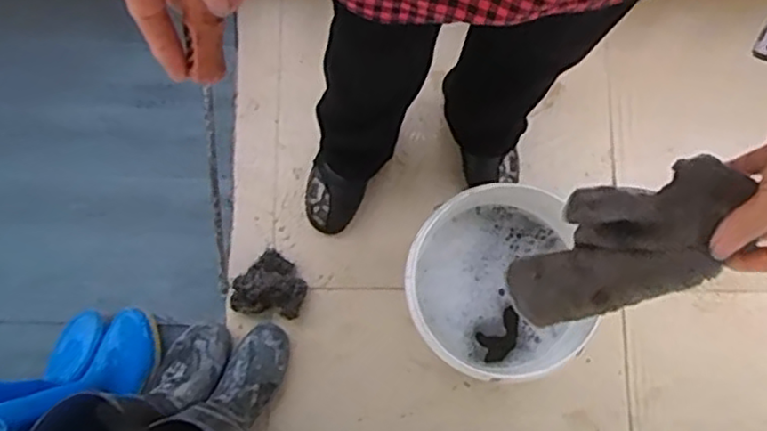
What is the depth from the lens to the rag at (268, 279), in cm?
111.4
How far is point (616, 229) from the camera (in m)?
0.617
